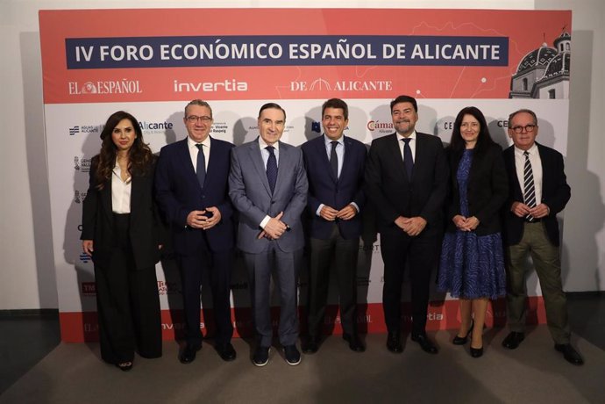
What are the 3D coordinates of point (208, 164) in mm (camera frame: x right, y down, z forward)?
(-675, -267, 3029)

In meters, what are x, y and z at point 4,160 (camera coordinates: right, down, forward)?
(-2.86, -0.40, 4.06)

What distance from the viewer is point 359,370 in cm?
303

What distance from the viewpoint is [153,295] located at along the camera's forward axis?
3164mm

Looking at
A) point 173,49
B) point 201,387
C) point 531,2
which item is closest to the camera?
point 201,387

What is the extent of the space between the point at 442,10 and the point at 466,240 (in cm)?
192

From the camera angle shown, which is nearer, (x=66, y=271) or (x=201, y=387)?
(x=201, y=387)

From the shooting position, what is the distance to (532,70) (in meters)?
3.61

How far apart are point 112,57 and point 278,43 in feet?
4.43

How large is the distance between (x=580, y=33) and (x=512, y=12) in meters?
1.19

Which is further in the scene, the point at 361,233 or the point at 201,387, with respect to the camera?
the point at 361,233

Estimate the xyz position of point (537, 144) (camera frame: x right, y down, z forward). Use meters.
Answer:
(1.80, -0.44, 3.22)

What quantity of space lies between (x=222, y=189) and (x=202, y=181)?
0.15 metres

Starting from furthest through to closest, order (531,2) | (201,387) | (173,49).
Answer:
(531,2), (173,49), (201,387)

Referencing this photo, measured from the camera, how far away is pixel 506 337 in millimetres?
3445

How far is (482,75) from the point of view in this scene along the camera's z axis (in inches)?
142

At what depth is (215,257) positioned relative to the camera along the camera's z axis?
309 cm

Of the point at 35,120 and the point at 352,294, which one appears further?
the point at 35,120

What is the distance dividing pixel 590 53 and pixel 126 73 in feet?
14.5

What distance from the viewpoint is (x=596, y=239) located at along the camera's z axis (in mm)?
4465

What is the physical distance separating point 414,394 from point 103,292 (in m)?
2.29

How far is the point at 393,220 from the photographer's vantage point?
9.95ft

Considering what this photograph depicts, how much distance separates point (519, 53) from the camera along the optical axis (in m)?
3.60
